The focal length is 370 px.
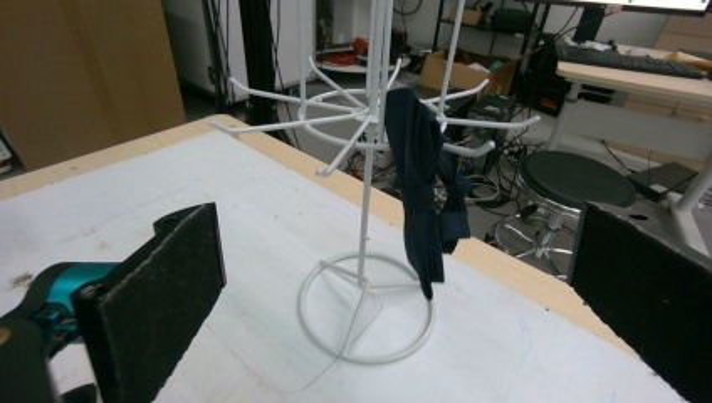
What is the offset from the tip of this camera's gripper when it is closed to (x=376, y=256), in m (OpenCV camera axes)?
(0.015, 0.058, 0.310)

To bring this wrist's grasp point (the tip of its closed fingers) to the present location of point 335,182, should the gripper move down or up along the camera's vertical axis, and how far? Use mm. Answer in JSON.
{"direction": "up", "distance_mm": 35}

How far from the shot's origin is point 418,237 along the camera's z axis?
20.9cm

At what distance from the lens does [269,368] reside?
31.0cm

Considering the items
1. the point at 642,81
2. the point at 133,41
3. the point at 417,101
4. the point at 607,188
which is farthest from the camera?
the point at 133,41

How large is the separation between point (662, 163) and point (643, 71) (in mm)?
1189

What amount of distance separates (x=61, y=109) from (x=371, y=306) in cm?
184.1

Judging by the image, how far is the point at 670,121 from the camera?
1.456m

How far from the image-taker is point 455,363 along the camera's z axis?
0.323 m

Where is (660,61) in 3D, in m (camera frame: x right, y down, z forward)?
(1.030, -0.471, 1.225)

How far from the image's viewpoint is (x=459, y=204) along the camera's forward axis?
23.2 cm

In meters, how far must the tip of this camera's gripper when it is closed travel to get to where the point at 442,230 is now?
0.113

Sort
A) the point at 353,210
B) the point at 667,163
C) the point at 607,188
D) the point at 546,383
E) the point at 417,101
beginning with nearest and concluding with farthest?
the point at 417,101
the point at 546,383
the point at 353,210
the point at 607,188
the point at 667,163

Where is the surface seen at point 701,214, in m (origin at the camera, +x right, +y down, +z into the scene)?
(1.590, 0.062, 1.672)

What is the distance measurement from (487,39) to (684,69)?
187.4 centimetres

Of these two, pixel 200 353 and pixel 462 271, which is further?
pixel 462 271

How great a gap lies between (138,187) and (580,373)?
1.858 feet

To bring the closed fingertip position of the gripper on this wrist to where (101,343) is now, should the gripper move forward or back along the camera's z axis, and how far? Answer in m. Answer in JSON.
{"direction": "back", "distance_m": 0.060}

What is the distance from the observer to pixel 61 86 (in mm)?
1539

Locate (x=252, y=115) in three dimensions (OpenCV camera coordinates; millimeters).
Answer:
(-428, -355, 1510)

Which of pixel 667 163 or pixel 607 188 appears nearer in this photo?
pixel 607 188

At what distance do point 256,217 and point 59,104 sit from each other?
1642 millimetres

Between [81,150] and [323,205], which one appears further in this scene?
[81,150]

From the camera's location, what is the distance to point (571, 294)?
417 mm

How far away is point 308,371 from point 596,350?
0.884 ft

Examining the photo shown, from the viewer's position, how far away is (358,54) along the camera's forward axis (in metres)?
2.797

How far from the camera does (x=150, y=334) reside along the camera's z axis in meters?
0.062
